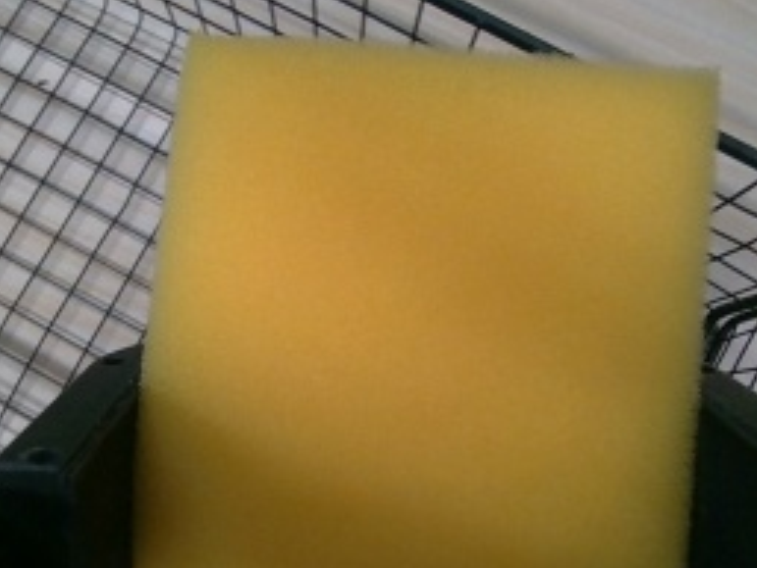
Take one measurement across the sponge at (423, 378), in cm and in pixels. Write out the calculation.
Real size ≈ 6.7 cm
Opposite edges: (146, 357), (695, 400)
Size in the image = √((695 - 146)² + (400 - 357)²) = 551 px
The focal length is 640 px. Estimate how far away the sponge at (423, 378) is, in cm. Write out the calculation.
Distance from the camera = focal length × real size / size in the image = 640 × 6.7 / 551 = 7.8 cm
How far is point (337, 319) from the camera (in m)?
0.077
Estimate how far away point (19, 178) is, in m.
0.200
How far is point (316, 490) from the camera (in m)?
0.077
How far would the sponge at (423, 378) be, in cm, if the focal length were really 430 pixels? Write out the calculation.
Distance from the camera = focal length × real size / size in the image = 430 × 6.7 / 551 = 5.2 cm
